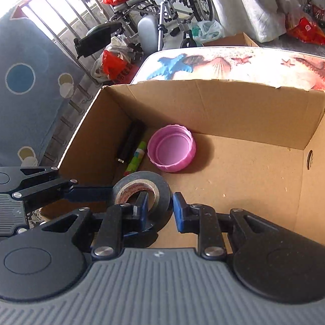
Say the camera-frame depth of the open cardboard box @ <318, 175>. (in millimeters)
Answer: 146 mm
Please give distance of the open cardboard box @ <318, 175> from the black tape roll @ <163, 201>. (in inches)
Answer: 6.5 in
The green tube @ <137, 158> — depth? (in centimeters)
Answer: 31.8 cm
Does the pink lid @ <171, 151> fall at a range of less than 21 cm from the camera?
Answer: No
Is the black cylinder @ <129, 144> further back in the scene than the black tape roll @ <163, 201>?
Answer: Yes
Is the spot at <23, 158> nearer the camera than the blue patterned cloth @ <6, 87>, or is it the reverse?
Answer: The blue patterned cloth @ <6, 87>
